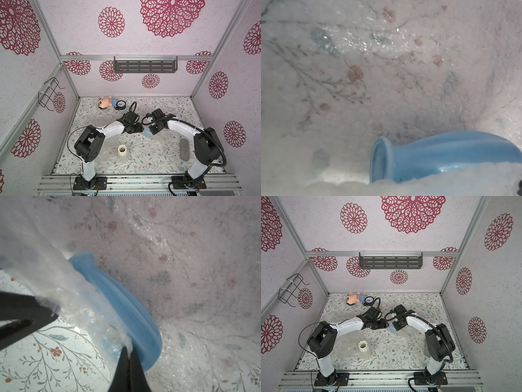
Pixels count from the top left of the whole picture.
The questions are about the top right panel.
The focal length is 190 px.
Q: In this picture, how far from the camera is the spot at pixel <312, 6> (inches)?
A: 5 inches
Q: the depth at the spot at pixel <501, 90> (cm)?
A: 20 centimetres
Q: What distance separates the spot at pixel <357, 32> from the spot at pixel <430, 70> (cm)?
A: 7 centimetres
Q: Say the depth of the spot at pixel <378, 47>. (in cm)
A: 15 centimetres
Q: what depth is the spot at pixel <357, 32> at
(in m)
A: 0.14 metres
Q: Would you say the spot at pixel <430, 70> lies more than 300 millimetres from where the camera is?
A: no
